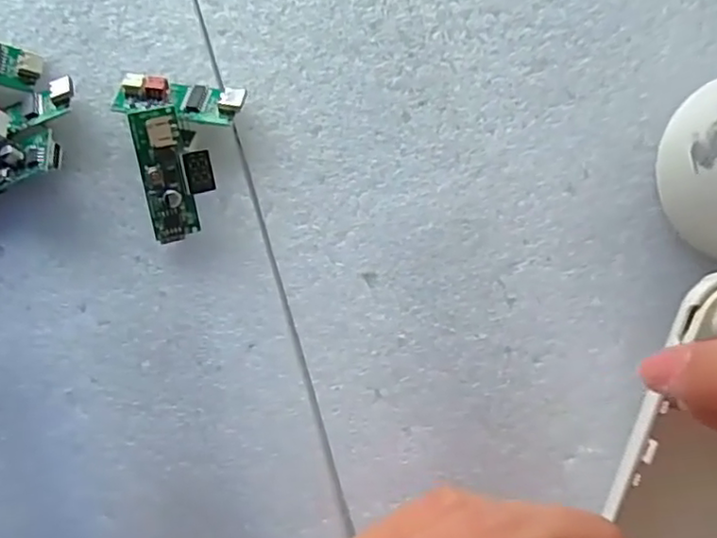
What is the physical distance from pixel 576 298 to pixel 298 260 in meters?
0.082

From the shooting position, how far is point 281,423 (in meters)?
0.187

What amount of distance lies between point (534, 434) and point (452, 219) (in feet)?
0.220

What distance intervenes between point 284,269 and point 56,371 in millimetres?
79

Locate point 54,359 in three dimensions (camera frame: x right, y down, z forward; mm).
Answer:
(-96, 29, 185)

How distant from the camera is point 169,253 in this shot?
0.189 metres

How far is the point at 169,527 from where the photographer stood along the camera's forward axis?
18.6cm

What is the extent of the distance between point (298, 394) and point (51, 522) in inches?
3.53

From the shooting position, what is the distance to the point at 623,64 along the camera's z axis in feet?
0.643

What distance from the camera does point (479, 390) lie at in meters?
0.189

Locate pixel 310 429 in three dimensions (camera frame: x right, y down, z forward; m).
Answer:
(-0.015, 0.049, 0.186)

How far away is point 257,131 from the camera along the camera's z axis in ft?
0.626

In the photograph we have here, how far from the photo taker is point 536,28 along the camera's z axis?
197 mm

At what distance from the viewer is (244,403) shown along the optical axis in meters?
0.188

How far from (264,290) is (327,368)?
0.030 m

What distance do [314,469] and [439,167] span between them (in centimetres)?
9.8

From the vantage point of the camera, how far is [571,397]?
19.1cm

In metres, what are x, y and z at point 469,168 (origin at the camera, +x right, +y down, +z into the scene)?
(0.032, -0.030, 0.194)
